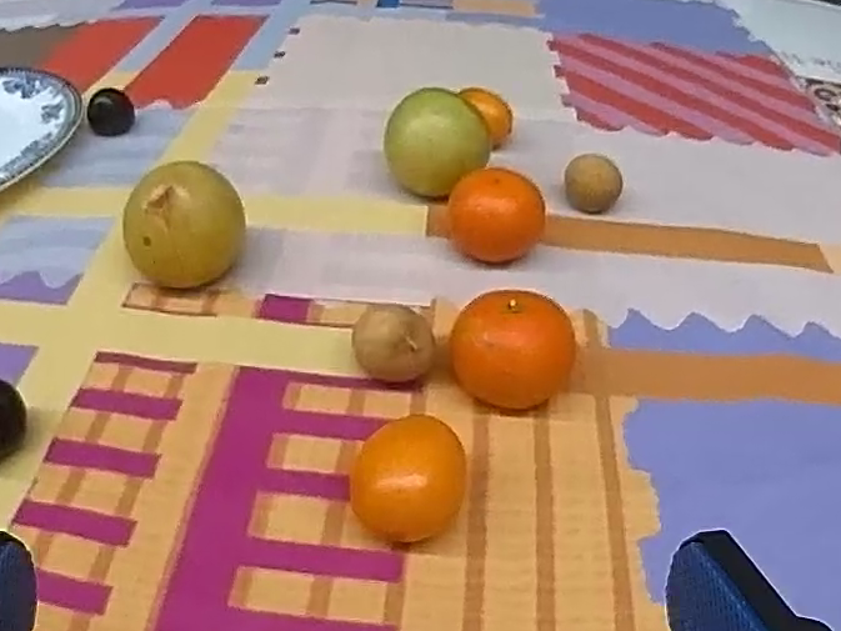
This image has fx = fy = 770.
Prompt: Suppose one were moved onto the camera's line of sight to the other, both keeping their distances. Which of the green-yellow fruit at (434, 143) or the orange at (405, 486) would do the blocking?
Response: the orange

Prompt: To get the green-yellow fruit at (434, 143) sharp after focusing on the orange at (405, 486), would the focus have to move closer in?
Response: no

